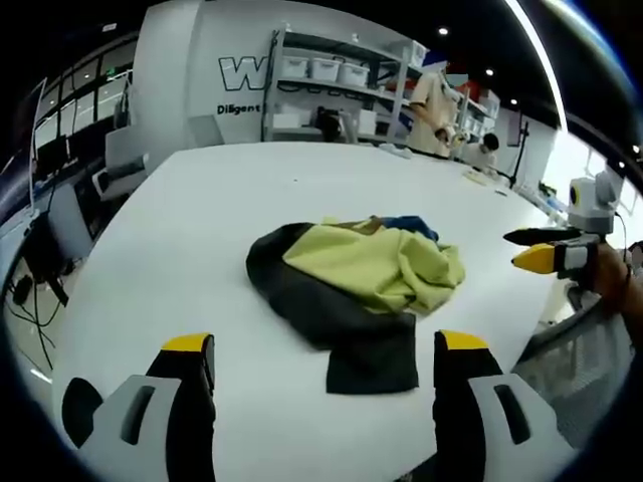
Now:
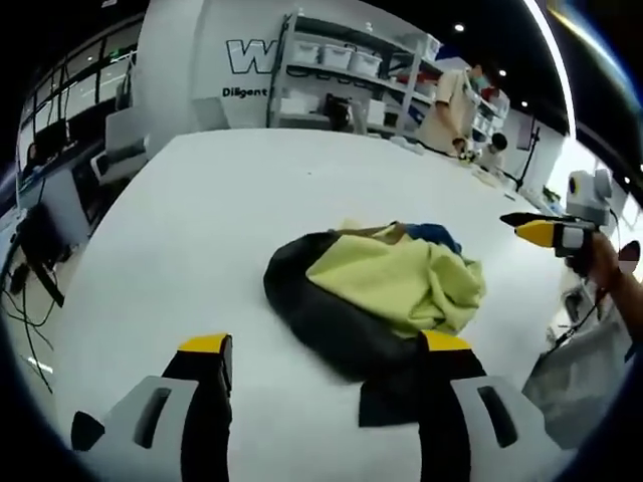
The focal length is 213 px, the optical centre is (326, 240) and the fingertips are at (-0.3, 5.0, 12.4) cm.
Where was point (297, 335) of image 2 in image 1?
[274, 309]
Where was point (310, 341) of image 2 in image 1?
[285, 314]
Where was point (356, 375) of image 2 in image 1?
[325, 343]
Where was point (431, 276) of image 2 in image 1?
[401, 258]
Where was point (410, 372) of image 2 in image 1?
[382, 346]
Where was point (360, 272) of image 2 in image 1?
[333, 256]
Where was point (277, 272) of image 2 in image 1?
[258, 256]
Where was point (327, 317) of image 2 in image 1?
[299, 291]
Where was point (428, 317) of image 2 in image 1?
[399, 295]
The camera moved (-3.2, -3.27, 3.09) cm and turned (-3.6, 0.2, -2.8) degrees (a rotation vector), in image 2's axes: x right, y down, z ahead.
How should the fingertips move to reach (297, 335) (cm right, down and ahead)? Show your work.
Match in image 1: (274, 309)
Lens distortion: too large to triangulate
Depth ~ 18.5 cm
Right of the camera ~ -2.7 cm
Down from the camera ~ 9.0 cm
From the fingertips = (right, down, depth) - fingertips = (-2.7, 9.0, 18.5) - (-0.3, 5.0, 12.4) = (-2.4, 4.0, 6.1) cm
Is that point where the fingertips would close? no
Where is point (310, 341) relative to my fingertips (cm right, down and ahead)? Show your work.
Match in image 1: (285, 314)
Lens distortion: too large to triangulate
Depth ~ 17.8 cm
Right of the camera ~ -1.4 cm
Down from the camera ~ 9.2 cm
From the fingertips = (right, down, depth) - fingertips = (-1.4, 9.2, 17.8) - (-0.3, 5.0, 12.4) = (-1.1, 4.2, 5.4) cm
Is that point where the fingertips would close? no
